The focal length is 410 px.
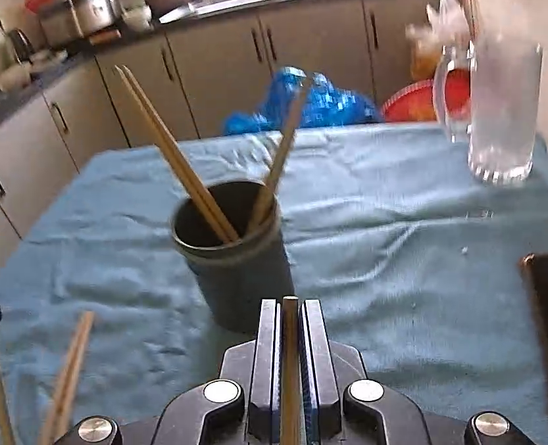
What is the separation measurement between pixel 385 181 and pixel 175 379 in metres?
0.312

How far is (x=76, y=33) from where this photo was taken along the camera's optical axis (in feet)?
4.599

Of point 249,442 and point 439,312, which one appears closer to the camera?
point 249,442

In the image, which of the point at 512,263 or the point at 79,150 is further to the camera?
the point at 79,150

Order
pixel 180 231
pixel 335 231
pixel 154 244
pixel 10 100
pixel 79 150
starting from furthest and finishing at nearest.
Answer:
pixel 79 150
pixel 10 100
pixel 154 244
pixel 335 231
pixel 180 231

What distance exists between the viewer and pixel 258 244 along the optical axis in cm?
27.8

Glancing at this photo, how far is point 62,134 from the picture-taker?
134.2 cm

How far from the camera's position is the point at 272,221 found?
27.9 centimetres

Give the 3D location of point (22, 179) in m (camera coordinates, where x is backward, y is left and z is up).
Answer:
(-1.152, 0.838, 0.134)

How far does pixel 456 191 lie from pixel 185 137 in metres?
1.448

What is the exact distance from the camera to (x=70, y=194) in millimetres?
587

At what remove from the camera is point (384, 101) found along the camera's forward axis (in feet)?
4.712

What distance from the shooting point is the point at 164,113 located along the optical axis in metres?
1.635

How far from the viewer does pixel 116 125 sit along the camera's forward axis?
1.687 metres

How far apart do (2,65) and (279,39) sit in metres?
1.351

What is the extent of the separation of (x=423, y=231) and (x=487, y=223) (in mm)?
69

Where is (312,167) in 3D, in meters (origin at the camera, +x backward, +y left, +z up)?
(-0.506, -0.049, 0.069)

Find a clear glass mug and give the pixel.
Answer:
(495,113)
